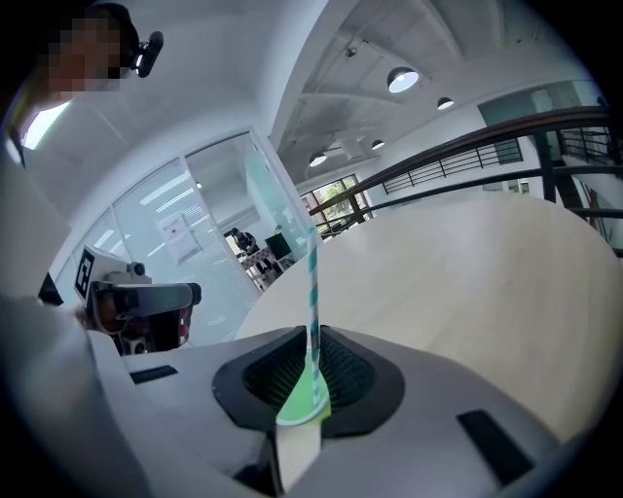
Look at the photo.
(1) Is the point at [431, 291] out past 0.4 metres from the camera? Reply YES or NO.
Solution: NO
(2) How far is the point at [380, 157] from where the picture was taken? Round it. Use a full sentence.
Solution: The distance between the camera and the point at [380, 157] comes out to 6.3 metres.
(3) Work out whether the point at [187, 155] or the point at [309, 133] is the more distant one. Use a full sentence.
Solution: Measured from the camera, the farther of the point at [187, 155] and the point at [309, 133] is the point at [309, 133].
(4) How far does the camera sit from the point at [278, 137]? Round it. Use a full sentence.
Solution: The distance between the camera and the point at [278, 137] comes out to 1.8 metres.
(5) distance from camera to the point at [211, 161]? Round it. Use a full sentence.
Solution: Seen from the camera, the point at [211, 161] lies at a depth of 1.6 metres.
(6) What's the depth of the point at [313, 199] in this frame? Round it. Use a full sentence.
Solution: Seen from the camera, the point at [313, 199] lies at a depth of 5.9 metres.
